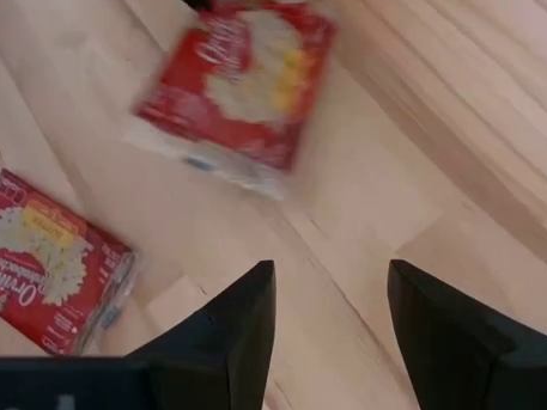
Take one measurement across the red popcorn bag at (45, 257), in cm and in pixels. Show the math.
Physical size ≈ 10.0 cm
Endpoints: (3, 318), (76, 214)
Size in pixels = √((76 − 3)² + (318 − 214)²) = 127 px
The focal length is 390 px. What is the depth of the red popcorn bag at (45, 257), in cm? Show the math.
Distance from the camera = focal length × physical size / size in pixels = 390 × 10.0 / 127 = 30.7 cm
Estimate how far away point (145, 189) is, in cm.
32.8
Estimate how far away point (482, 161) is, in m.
0.28
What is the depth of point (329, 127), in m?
0.31
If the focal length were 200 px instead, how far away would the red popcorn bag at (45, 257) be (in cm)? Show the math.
Distance from the camera = focal length × physical size / size in pixels = 200 × 10.0 / 127 = 15.7 cm
